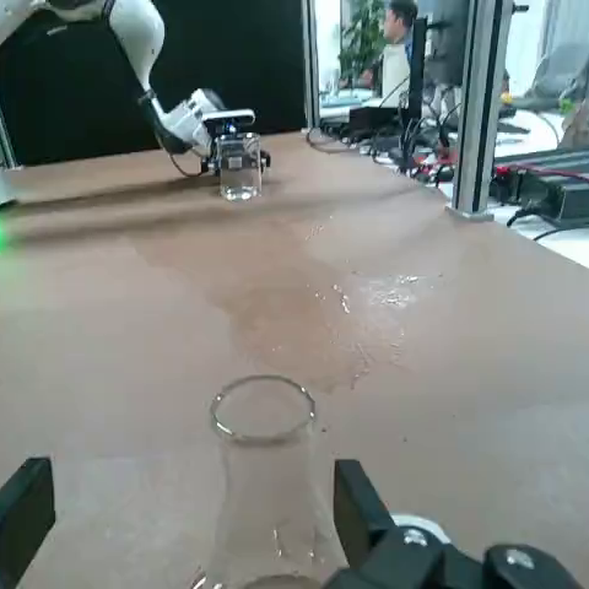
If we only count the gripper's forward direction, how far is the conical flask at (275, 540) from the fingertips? 106 mm
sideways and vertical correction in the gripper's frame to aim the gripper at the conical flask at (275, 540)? right: 38 mm / down: 99 mm
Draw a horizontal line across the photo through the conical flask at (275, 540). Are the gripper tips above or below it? above
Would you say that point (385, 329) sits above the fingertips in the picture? yes
